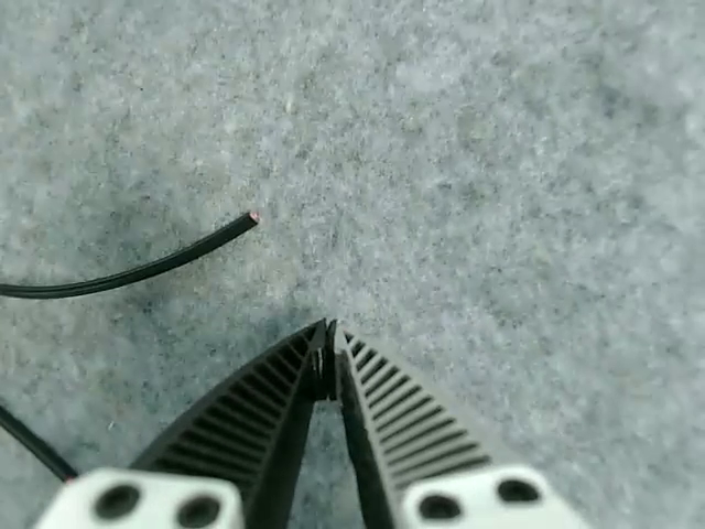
> Between the spot at x=602, y=345 and the spot at x=185, y=227, how far is it? Answer in centimetres. Digits only.
11.5
> distance from the spot at x=161, y=146 to the spot at x=565, y=116? Answer in centimetres. Digits only.
11.1
> How far away does the spot at x=161, y=146 sit from the point where this was shot? Answer in centimetres. Digits only.
14.7
> Checking: how far is the spot at x=602, y=345 from my camera right now? Answer in centimetres. Digits only.
11.7
> I want to know how far the spot at x=185, y=227 is from the camera. Answer in centimetres. Digits only.
14.5
